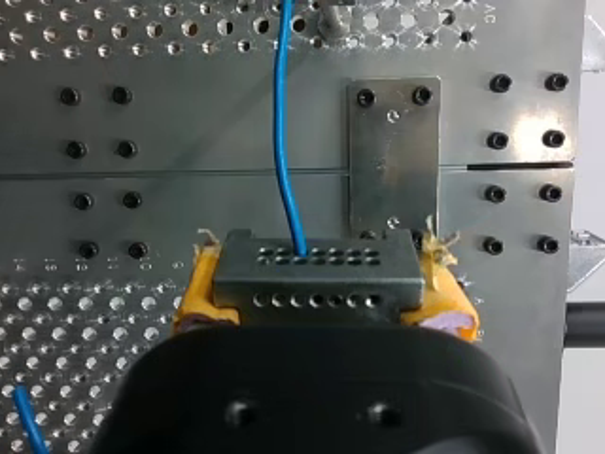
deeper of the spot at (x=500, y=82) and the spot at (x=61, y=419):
The spot at (x=61, y=419).
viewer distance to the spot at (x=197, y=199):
343 millimeters.
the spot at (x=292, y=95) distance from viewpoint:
325 millimeters.
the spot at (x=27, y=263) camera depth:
362 millimeters.
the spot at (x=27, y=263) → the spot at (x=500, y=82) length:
302 millimeters.
